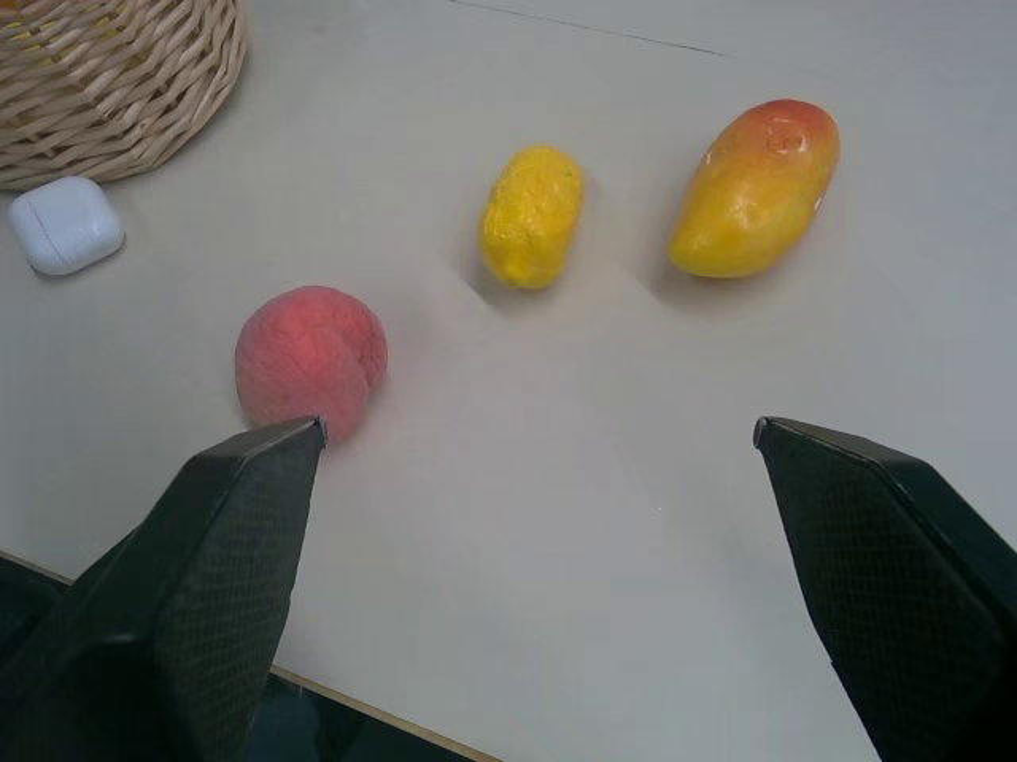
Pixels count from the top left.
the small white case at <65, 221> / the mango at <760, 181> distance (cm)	33.6
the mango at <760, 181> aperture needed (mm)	55
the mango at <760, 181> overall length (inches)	3.6
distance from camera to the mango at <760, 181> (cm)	26.8
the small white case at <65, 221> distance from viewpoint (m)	0.318
